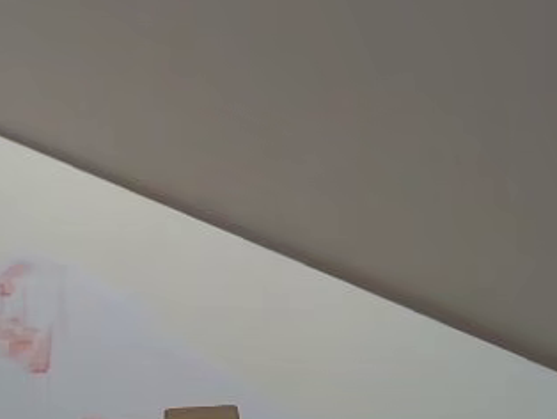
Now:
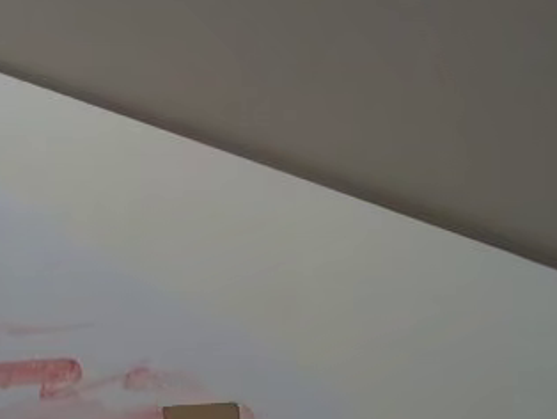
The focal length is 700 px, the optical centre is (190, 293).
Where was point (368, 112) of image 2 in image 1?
[472, 249]
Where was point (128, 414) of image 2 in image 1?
out of view
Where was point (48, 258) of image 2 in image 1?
[162, 363]
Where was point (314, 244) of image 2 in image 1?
[420, 371]
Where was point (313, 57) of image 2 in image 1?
[421, 194]
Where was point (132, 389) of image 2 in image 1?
out of view
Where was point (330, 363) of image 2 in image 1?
out of view
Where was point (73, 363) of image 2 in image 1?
out of view
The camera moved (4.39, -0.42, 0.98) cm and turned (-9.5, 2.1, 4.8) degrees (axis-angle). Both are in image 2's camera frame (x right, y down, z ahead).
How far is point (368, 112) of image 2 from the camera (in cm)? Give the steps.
In image 1: (472, 249)
Lens distortion: small
With the camera's turn undone = (472, 249) rotated by (9.5, -2.1, -4.8) degrees = (440, 109)
Shift in x = 440 - 368 = 72 px
Pixels from centre = 440 - 190 = 250 px
Depth = (focal length · move right - pixels from centre · move ahead) / shift = (700 · 4.39 - 250 · 0.98) / 72 = (3073 - 245) / 72 = 2828 / 72 = 39.3 cm
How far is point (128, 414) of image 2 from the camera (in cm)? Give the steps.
In image 1: out of view, so can't triangulate
Estimated depth ≈ 28.4 cm
